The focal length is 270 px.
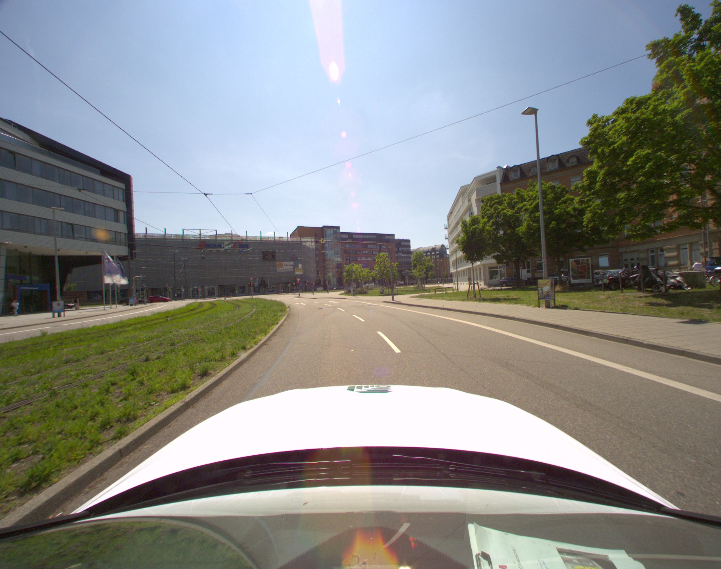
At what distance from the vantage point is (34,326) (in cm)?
1645

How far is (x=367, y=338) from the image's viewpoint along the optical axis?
26.3ft

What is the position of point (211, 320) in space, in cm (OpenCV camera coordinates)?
(-842, 201, 1472)

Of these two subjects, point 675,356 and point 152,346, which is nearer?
point 675,356

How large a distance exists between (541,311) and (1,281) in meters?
53.3

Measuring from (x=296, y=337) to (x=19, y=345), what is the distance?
31.6 ft

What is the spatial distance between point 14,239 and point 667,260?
241 ft

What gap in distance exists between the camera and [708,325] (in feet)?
21.8

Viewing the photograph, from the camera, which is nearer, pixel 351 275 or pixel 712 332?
pixel 712 332

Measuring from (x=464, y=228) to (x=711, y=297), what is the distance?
39.3ft

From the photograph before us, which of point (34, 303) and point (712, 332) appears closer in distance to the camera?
point (712, 332)

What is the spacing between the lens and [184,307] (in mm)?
28000

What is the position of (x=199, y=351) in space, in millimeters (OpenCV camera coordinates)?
(-3952, 1618, 6423)

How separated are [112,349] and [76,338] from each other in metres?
4.67

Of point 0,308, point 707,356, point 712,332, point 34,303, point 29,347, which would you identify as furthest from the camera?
point 34,303

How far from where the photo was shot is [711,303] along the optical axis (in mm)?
9235

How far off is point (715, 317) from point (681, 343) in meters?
3.25

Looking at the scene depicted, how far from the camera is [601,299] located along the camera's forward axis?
523 inches

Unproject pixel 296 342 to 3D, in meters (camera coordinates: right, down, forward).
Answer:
(-2.00, 1.70, 7.81)

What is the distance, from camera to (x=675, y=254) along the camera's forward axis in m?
27.7

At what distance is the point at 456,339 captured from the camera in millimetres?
7382

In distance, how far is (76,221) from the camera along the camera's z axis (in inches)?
1498

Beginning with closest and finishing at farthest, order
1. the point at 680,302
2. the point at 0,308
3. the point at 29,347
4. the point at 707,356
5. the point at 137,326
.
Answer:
the point at 707,356, the point at 29,347, the point at 680,302, the point at 137,326, the point at 0,308
